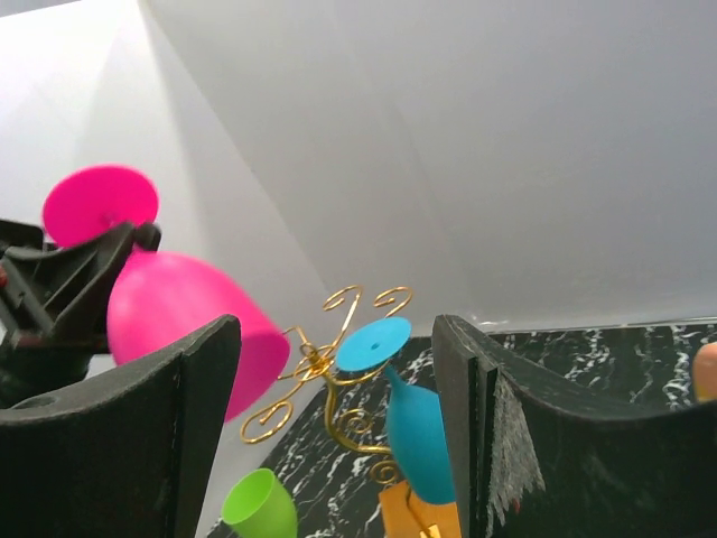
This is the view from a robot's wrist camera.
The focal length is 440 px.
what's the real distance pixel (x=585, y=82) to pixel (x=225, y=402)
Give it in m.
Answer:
~0.663 meters
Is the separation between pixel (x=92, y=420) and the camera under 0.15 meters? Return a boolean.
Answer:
true
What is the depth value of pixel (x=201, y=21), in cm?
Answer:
87.8 centimeters or so.
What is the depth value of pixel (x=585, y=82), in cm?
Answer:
It's 60.4 centimeters away.
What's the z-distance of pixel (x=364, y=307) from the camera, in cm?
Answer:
Its depth is about 112.5 centimeters.
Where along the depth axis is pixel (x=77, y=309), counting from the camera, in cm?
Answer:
I'd estimate 26.6 centimeters.
